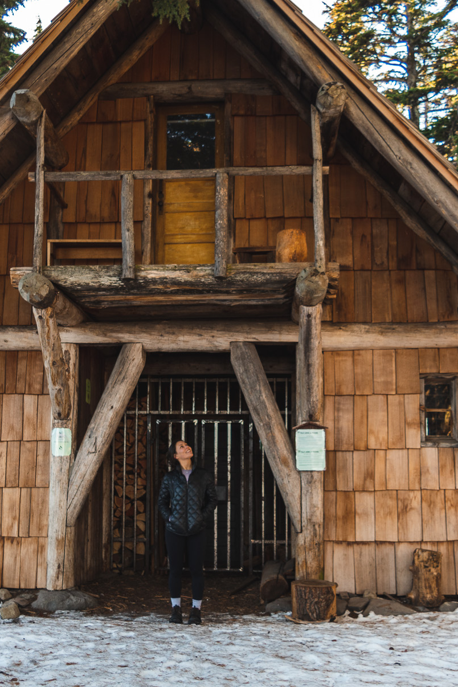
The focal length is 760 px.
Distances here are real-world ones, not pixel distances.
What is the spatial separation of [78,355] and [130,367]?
2.25 ft

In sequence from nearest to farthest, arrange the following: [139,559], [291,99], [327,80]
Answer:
[327,80]
[291,99]
[139,559]

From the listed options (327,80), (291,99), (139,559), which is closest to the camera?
(327,80)

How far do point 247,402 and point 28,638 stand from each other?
3.00m

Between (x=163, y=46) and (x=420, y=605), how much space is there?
6724 millimetres

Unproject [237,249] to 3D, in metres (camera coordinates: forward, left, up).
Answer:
(8.23, -0.09, 1.02)

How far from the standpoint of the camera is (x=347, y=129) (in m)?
8.27

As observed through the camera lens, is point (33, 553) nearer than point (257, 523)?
Yes

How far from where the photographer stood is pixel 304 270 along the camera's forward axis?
6.86 m

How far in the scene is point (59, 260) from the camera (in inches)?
333

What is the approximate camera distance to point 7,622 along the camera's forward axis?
6924 mm

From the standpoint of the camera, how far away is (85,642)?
617 cm

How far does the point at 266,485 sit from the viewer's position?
36.5ft

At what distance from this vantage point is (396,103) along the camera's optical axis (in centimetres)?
1766

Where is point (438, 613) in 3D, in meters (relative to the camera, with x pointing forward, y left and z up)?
(7.44, -2.00, -2.58)

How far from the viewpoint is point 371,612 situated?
746cm

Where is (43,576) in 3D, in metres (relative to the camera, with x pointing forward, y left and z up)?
(7.95, 1.96, -2.46)

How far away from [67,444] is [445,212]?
4.36m

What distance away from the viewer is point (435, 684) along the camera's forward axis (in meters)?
5.10

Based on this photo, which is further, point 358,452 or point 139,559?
point 139,559

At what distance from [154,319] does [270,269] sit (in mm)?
1848

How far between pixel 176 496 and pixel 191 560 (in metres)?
0.59
